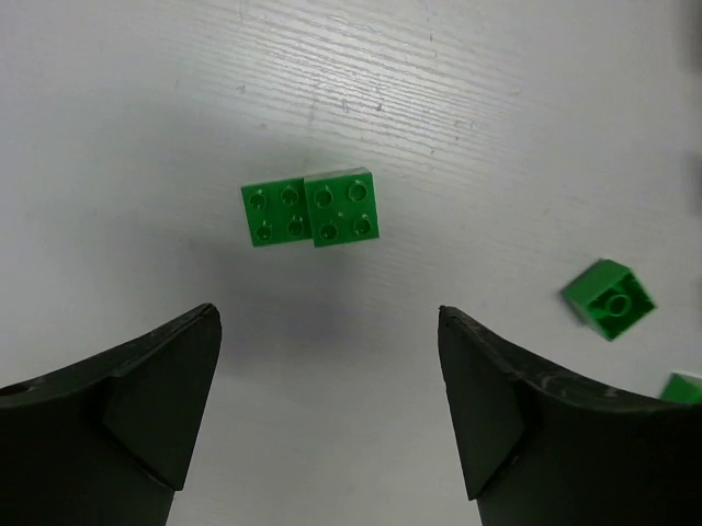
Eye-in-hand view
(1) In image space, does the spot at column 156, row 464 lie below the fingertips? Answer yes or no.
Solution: yes
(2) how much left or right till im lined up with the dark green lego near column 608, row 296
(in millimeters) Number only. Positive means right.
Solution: +151
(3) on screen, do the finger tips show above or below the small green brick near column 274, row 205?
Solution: below
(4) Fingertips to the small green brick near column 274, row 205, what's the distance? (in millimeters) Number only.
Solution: 87
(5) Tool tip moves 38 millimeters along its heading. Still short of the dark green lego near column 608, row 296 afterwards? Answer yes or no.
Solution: yes
